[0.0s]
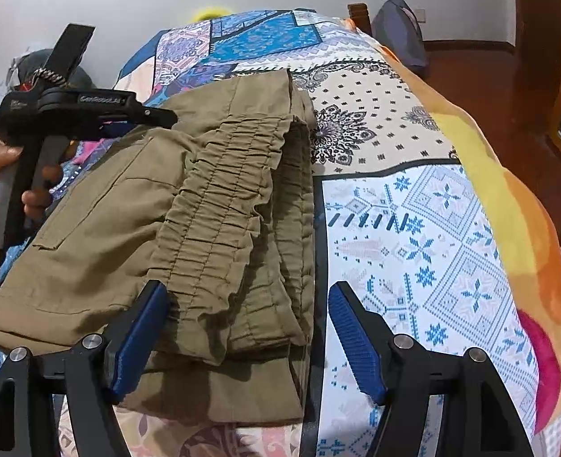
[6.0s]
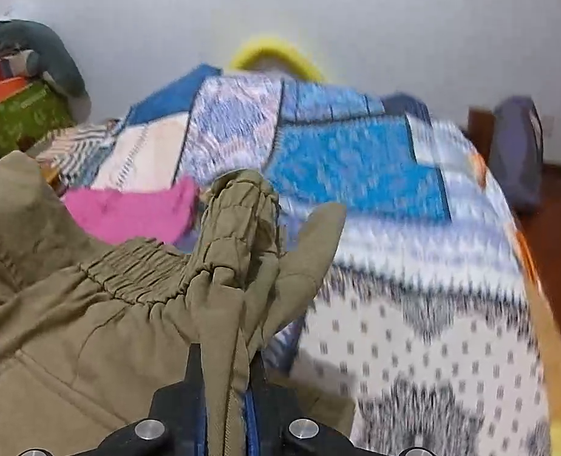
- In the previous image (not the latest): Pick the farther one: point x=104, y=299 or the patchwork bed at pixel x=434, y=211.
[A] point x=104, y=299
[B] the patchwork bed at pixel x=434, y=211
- B
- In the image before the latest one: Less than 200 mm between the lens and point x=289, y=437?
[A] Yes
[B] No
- A
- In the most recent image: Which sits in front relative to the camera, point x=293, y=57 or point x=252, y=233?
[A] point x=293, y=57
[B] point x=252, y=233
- B
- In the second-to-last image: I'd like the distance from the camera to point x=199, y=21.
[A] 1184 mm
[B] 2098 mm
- A
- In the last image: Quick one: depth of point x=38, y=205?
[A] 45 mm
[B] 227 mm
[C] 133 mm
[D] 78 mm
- B
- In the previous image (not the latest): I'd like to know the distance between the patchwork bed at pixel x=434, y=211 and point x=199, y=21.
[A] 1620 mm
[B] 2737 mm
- A
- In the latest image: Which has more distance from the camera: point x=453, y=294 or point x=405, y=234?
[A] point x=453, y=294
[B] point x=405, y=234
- B
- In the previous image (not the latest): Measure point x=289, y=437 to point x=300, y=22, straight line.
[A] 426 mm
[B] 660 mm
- B
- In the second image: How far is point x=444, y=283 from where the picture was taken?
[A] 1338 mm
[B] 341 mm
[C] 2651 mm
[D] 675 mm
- B
